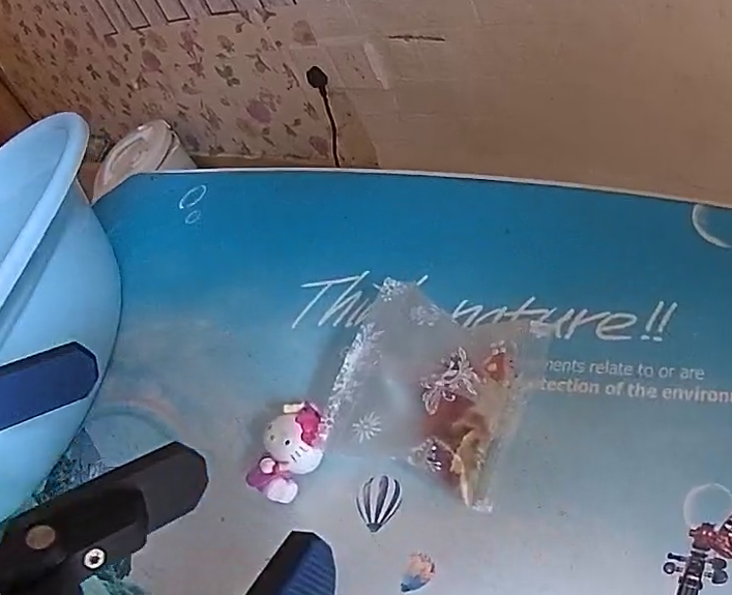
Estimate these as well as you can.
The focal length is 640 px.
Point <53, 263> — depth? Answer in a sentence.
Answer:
I'd estimate 10.5 inches.
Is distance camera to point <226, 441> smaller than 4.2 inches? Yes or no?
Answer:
No
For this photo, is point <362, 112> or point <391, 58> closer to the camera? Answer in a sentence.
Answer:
It looks like point <391, 58> is nearer.
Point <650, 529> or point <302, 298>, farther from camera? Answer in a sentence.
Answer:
Point <302, 298> is farther.
